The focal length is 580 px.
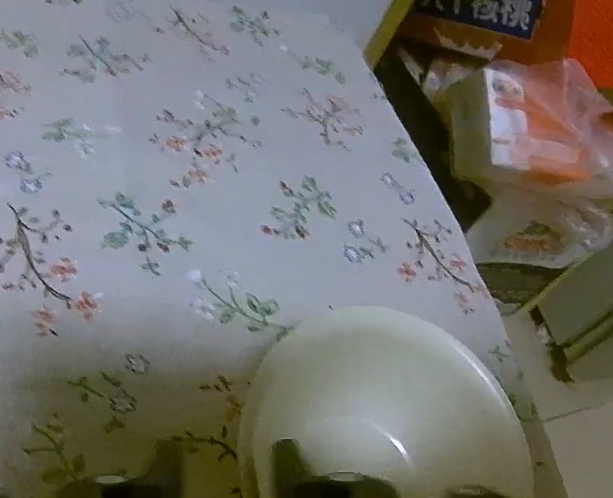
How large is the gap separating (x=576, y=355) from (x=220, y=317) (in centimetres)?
66.0

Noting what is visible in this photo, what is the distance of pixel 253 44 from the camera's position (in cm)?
36.3

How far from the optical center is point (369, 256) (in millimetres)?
280

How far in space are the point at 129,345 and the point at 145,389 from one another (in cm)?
1.8

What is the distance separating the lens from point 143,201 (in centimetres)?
24.1

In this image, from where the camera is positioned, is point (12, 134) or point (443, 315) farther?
point (443, 315)

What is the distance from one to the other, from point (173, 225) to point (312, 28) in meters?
0.229

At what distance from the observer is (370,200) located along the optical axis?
0.999 feet

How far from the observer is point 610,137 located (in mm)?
441

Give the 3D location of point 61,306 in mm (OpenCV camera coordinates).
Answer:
(-89, 20, 194)

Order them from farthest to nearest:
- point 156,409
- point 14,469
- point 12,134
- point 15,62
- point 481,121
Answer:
point 481,121 > point 15,62 > point 12,134 > point 156,409 > point 14,469

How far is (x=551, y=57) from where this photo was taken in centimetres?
48.7

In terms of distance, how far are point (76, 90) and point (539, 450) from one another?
0.953 feet

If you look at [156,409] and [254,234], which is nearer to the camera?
[156,409]

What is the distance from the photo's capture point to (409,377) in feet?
0.667

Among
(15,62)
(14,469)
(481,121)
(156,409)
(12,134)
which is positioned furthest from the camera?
(481,121)

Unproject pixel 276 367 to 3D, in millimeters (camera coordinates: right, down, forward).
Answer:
(-9, 38, 182)

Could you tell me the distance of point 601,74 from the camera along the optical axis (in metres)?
0.465

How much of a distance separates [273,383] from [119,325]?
6.3cm

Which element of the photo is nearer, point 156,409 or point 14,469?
point 14,469

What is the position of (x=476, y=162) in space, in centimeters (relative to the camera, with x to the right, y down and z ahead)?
(14.9, -7.7, 48.2)

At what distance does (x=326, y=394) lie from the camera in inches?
7.81

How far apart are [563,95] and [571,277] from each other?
15.70 inches
